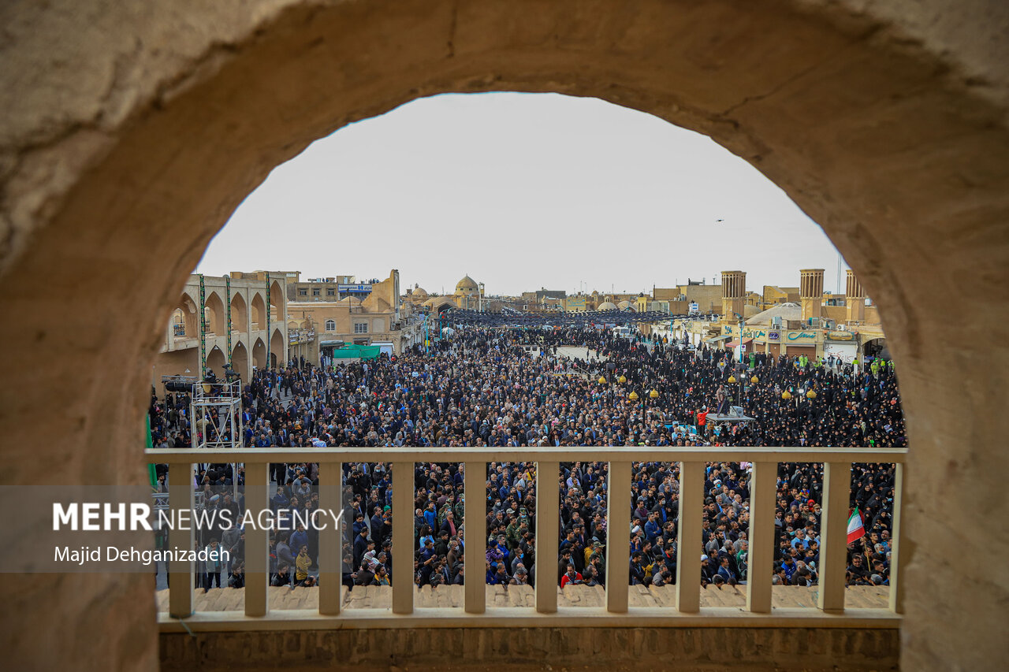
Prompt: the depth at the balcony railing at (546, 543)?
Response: Approx. 1.910 meters

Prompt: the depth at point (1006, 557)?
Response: Approx. 1.116 meters

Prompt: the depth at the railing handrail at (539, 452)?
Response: Approx. 1.870 meters

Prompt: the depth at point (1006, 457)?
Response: Approx. 1.115 meters

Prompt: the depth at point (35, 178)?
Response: Approx. 0.848 meters

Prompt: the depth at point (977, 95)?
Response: Approx. 0.956 meters

